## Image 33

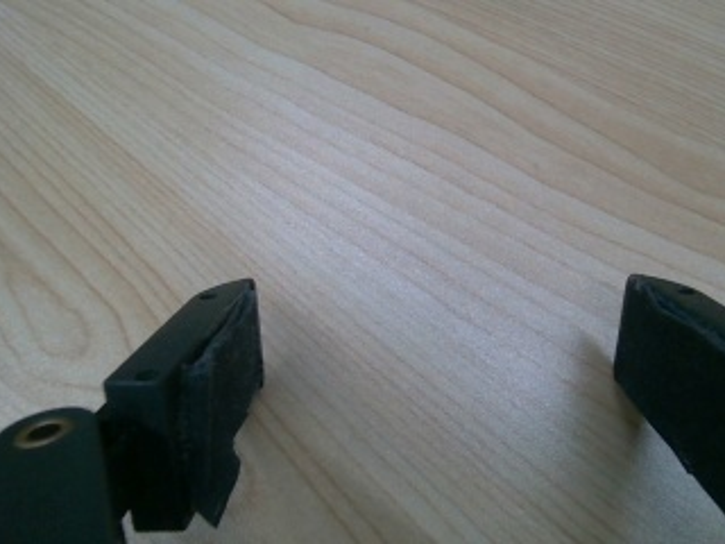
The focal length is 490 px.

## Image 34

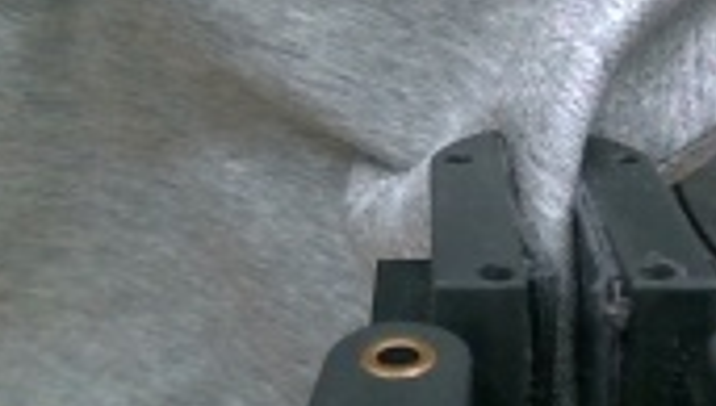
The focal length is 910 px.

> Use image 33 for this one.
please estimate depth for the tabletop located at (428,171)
around 13.0 cm
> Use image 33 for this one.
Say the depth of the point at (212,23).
around 16.8 cm
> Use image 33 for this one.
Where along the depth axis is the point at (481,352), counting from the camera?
around 10.7 cm
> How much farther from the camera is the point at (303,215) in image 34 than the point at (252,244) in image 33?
4.4 cm
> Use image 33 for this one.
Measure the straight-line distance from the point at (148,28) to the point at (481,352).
around 15.2 cm
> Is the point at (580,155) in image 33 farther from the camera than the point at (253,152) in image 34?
no
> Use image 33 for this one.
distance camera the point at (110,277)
around 12.4 cm
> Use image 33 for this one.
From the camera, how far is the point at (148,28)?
around 16.9 cm
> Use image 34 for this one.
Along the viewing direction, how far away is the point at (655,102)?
around 11.8 cm
